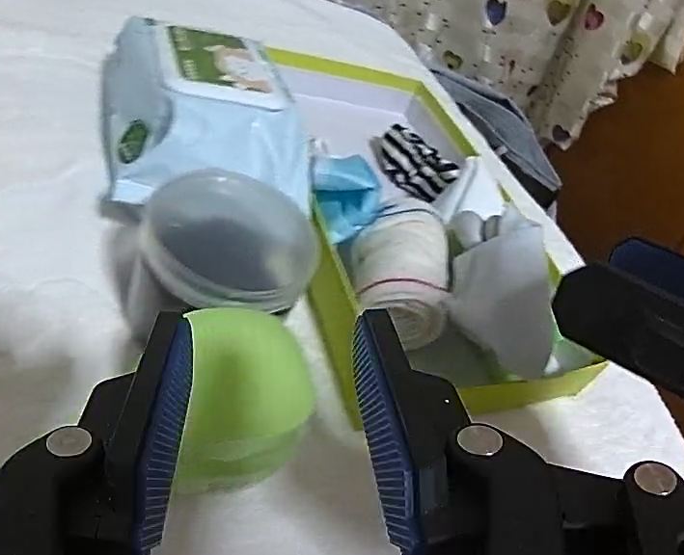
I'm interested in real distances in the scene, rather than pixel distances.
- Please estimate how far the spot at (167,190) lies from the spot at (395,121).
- Between the spot at (167,190) and the spot at (395,121), the distance is 0.287 m.
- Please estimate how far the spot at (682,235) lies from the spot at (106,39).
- Between the spot at (682,235) and the spot at (106,39), the distance is 1.001 m.
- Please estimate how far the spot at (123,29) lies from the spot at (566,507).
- Between the spot at (123,29) and the spot at (566,507), the distance is 0.344 m.
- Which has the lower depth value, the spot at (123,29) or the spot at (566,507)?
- In this photo, of the spot at (123,29) and the spot at (566,507), the one closer to the camera is the spot at (566,507).
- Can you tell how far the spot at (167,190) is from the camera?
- The distance between the lens and the spot at (167,190) is 0.224 m.
